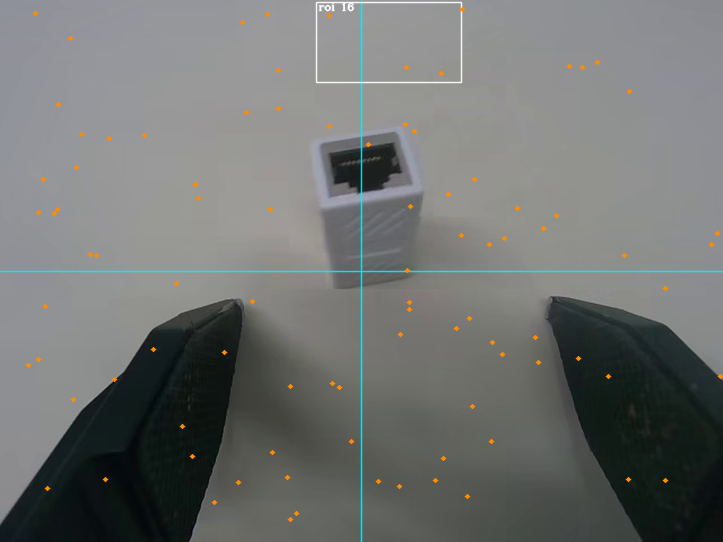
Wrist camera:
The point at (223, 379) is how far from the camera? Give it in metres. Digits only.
0.084
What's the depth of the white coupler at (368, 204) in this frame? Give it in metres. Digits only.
0.082
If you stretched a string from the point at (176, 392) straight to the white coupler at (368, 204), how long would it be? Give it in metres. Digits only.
0.045
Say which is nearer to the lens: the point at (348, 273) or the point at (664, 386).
point at (664, 386)
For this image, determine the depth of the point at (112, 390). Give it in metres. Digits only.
0.063
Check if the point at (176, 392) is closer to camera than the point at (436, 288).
Yes.
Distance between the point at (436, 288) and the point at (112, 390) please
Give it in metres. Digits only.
0.070
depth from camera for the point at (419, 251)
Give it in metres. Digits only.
0.110
